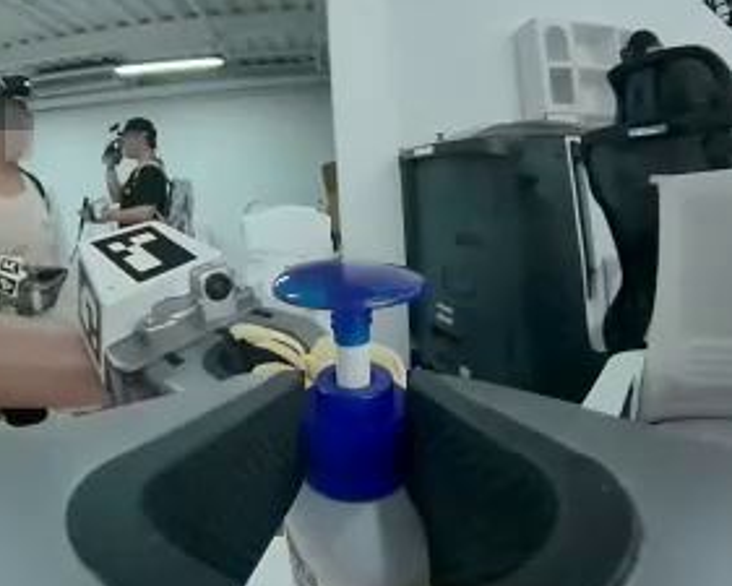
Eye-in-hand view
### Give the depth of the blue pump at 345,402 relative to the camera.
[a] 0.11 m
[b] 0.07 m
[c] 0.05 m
[a]

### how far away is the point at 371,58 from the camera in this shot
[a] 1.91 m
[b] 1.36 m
[b]

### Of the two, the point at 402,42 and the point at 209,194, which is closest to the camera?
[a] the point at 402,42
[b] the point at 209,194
[a]

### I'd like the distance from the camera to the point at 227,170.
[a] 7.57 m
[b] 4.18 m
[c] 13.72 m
[b]

